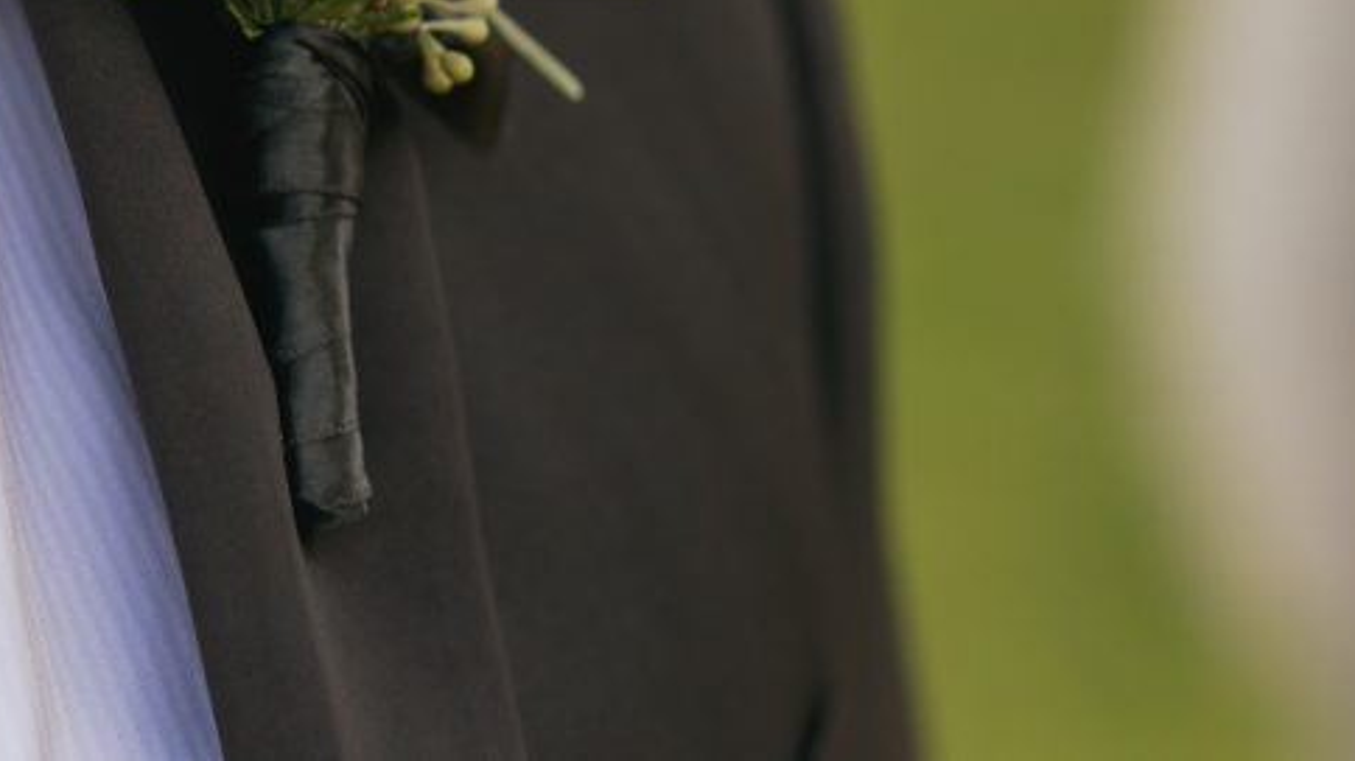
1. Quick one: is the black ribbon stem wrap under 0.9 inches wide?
Yes.
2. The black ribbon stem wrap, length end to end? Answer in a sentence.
Based on the photo, the length of the black ribbon stem wrap is estimated at 2.2 inches.
